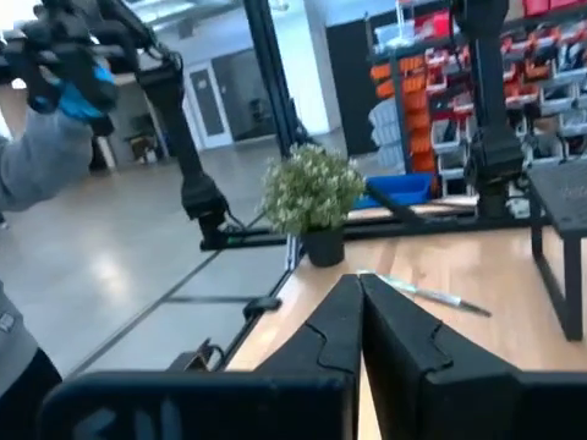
Q: Camera distance of the spot at (231, 83)?
A: Approx. 507cm.
Q: What is the distance between the camera and the spot at (61, 309)?
A: Approx. 288cm.
Q: Tell which is farther away: the spot at (160, 276) or the spot at (250, 135).
A: The spot at (250, 135).
Q: From where the camera stands, is the spot at (100, 322) or the spot at (456, 212) closer?
A: The spot at (456, 212).
Q: Compute the depth of the spot at (361, 413) in camera coordinates.
A: Approx. 39cm.
